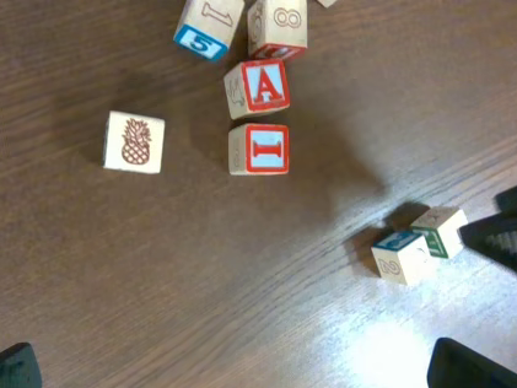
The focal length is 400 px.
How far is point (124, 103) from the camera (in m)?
0.25
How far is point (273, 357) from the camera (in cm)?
29.7
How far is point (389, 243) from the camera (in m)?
0.31
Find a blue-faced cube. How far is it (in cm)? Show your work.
Position in the image: (400, 252)
Opposite edges: (378, 269), (428, 248)
Size in pixels = sqrt((428 - 378)^2 + (269 - 248)^2) = 54 px
True size ≈ 4.0 cm
Depth = focal length * true size / size in pixels = 400 * 4.0 / 54 = 29.6 cm
